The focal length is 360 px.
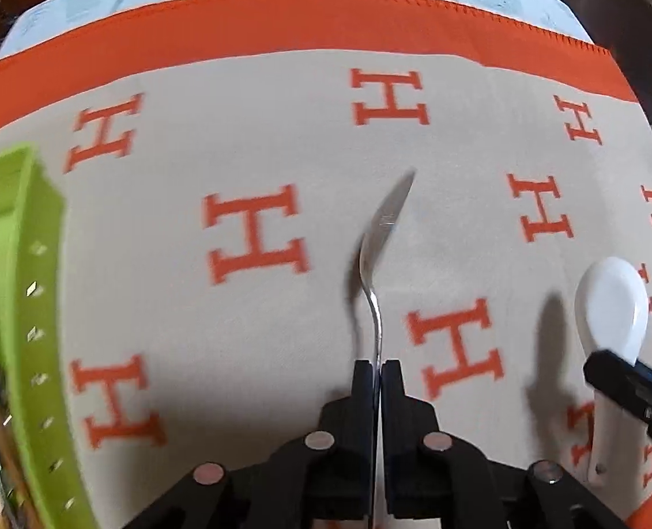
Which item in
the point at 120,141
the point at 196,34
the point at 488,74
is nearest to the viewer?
the point at 120,141

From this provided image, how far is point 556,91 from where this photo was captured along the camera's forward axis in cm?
22.6

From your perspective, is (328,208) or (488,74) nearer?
(328,208)

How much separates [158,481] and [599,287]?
0.771ft

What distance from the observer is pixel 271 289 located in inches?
6.41

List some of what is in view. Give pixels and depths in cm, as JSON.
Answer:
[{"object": "white spoon", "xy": [611, 307], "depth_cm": 12.7}]

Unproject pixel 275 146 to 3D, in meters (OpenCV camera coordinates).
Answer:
(-0.027, -0.062, 0.179)

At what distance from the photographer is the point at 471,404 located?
0.525ft

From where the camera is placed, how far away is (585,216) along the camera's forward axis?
19.9 centimetres

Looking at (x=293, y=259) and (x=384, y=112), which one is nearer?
(x=293, y=259)

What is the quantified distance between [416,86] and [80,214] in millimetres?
213

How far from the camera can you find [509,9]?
25.7 centimetres

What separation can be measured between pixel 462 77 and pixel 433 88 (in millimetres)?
31

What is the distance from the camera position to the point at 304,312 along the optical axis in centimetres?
16.2

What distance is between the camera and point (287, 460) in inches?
2.76

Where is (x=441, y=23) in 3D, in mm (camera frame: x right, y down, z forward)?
(84, -193, 222)

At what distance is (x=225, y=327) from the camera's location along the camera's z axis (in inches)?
6.15

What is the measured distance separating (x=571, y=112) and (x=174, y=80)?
29.7 cm
